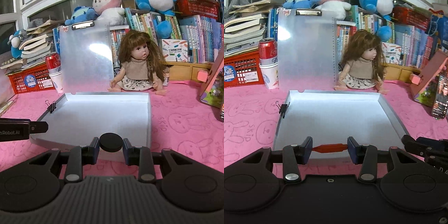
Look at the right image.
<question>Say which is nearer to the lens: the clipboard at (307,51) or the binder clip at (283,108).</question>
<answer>the binder clip</answer>
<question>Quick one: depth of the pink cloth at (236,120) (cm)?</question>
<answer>28.4 cm</answer>
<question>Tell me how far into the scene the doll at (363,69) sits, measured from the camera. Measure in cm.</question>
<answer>46.5 cm</answer>
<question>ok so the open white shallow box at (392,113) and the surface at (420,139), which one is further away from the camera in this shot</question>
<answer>the open white shallow box at (392,113)</answer>
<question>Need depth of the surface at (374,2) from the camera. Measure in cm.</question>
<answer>39.1 cm</answer>
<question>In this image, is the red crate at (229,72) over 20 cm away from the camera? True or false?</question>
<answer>true</answer>
